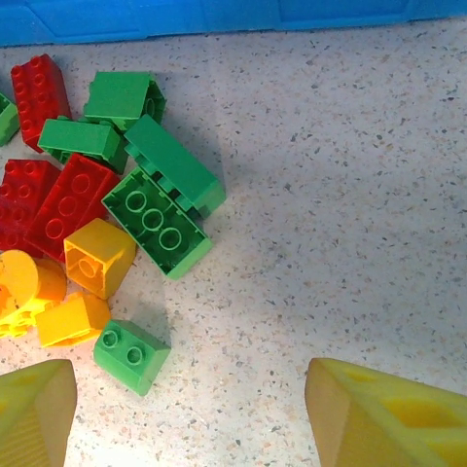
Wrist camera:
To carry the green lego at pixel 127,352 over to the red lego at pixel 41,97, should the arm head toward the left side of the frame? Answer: yes
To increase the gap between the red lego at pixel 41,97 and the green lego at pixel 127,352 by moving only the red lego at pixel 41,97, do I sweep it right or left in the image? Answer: left
